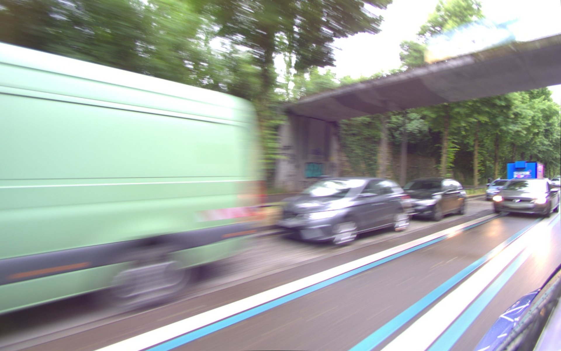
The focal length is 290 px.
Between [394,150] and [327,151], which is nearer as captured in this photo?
[327,151]

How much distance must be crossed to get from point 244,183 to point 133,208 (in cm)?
149

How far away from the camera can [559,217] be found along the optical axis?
1042 cm

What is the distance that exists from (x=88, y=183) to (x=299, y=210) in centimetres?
411

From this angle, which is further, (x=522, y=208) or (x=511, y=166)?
(x=511, y=166)

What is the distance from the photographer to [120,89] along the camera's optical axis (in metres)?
3.14

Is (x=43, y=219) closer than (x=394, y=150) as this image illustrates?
Yes

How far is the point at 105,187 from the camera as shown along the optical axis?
2.91 meters

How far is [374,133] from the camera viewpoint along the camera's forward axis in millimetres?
22899

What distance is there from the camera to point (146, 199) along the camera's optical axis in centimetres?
317

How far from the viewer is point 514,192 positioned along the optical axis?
11178mm

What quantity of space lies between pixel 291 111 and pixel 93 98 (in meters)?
14.1

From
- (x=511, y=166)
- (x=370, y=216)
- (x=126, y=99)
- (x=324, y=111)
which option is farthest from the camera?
(x=511, y=166)

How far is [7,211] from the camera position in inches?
95.2

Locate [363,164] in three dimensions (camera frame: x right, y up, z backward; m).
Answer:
(6.64, 0.54, -22.26)

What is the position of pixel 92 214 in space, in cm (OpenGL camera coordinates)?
(-178, -40, -280)

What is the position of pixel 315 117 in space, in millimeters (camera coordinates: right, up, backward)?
(2308, 3167, -17493)

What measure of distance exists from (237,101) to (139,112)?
144 cm

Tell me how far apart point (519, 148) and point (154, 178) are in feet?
146

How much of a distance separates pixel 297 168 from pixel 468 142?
1063 inches

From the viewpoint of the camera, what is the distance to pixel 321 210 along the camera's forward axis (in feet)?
19.5

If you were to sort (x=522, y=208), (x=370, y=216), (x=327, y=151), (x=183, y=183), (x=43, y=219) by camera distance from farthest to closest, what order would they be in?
(x=327, y=151) > (x=522, y=208) > (x=370, y=216) > (x=183, y=183) > (x=43, y=219)

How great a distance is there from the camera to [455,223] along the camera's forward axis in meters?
9.02
